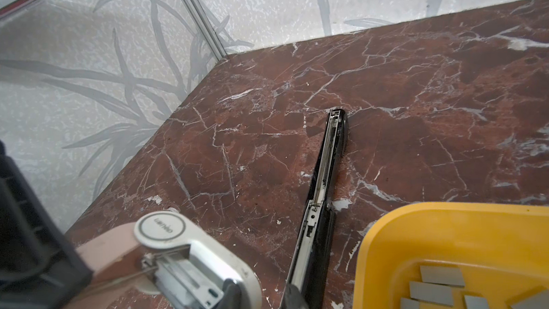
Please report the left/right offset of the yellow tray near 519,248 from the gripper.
18.0 centimeters to the right
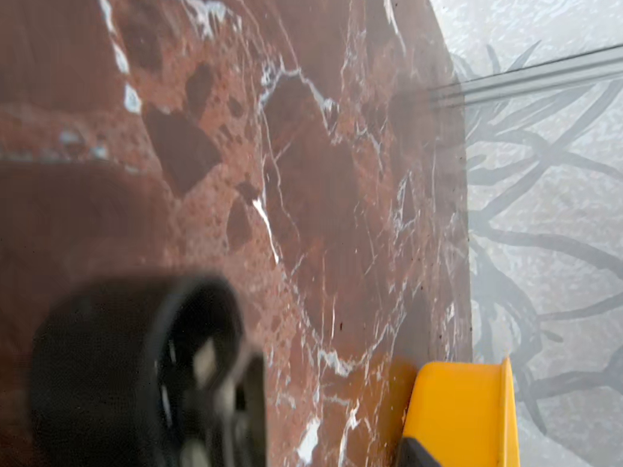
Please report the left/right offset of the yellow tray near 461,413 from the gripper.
13.9 centimeters to the right
